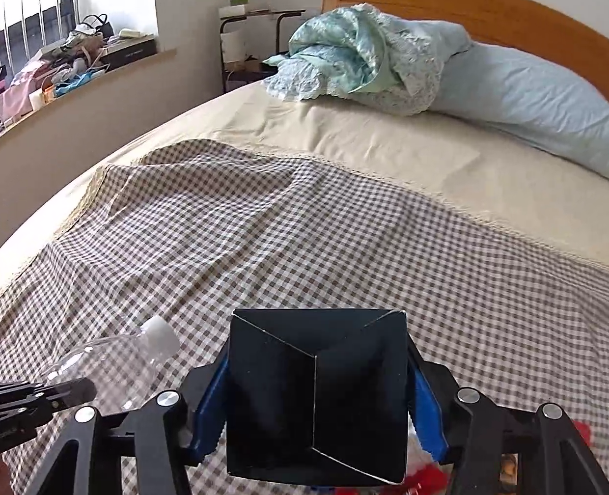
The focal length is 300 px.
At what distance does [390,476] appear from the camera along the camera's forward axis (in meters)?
0.070

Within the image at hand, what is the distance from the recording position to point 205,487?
7.35 inches

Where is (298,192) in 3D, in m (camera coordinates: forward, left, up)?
(0.478, 0.010, 0.087)

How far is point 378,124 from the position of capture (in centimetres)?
73.4

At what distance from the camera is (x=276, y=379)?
0.087 metres

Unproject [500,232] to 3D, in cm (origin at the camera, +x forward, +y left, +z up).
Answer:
(42.5, -32.4, 2.8)

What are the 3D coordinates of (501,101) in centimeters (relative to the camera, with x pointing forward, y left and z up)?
(68.6, -57.8, 44.6)

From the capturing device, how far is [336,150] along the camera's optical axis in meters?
0.615

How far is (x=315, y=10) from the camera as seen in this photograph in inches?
52.04

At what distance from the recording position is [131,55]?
3.514 feet

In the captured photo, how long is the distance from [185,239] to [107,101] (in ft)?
3.887

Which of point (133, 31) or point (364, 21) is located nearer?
point (364, 21)

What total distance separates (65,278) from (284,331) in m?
0.440

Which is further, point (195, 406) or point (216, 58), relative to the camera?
point (216, 58)

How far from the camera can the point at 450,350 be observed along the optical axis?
0.295 metres

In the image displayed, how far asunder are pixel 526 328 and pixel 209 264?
0.412 metres

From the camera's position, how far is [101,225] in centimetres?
44.8

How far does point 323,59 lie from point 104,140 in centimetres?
104.9

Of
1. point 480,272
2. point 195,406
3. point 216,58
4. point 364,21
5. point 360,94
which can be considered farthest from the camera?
point 216,58

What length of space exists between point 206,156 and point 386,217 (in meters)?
0.375

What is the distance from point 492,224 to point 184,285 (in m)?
0.479

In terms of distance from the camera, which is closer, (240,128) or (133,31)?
(240,128)

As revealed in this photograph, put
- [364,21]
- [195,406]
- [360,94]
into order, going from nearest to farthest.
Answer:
[195,406]
[364,21]
[360,94]
